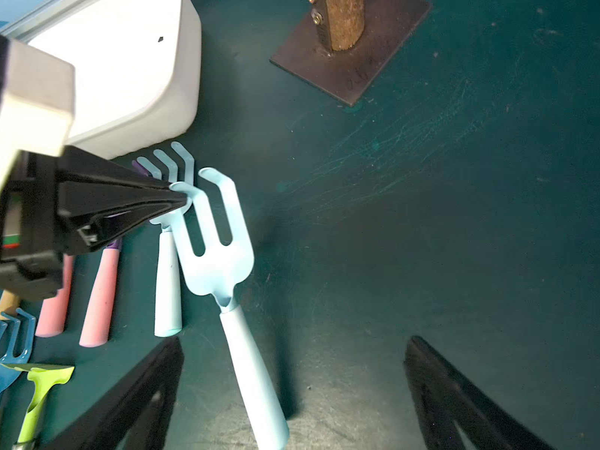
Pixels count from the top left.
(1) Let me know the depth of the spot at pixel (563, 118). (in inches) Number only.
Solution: 9.1
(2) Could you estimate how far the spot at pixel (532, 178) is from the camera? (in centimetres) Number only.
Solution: 22.6
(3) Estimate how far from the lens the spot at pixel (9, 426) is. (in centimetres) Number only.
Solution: 29.3
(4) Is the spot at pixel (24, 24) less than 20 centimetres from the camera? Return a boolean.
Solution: false
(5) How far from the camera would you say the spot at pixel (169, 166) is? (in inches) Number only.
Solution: 13.0
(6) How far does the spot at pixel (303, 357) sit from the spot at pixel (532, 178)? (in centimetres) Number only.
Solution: 24.5
